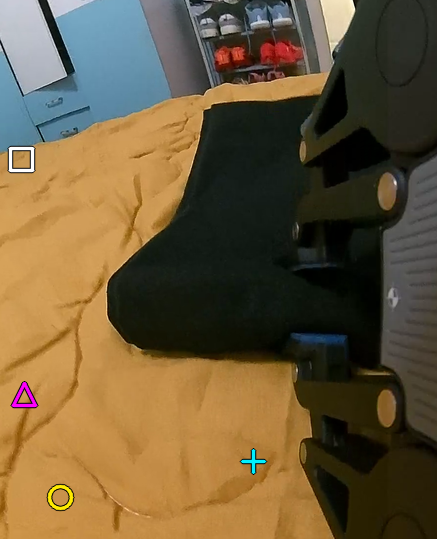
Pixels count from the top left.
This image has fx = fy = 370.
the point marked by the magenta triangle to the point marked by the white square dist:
550 mm.
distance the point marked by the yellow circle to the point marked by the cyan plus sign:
69 mm.
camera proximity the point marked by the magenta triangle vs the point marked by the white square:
The point marked by the magenta triangle.
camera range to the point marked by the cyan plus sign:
105 mm.
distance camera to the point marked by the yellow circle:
103 mm.
